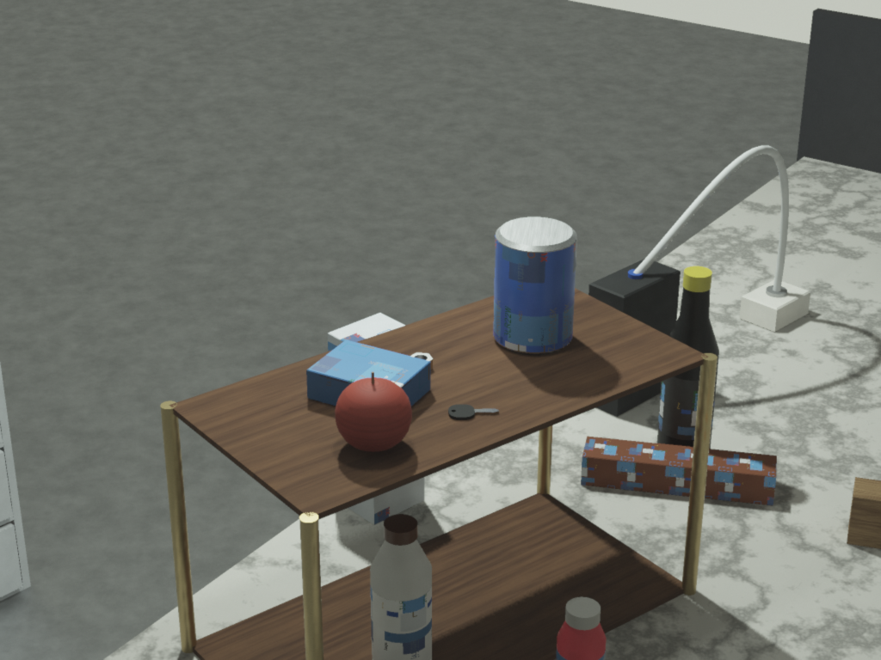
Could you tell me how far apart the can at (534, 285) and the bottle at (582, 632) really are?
0.31 metres.

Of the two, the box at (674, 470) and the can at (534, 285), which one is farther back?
The box.

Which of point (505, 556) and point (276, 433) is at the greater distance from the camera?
Point (505, 556).

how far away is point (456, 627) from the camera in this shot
1.54 metres.

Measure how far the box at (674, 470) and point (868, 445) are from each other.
0.26 metres.

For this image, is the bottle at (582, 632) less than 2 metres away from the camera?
Yes.

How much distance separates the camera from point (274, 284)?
4.10 metres.

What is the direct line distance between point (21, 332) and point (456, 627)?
2.54 metres.

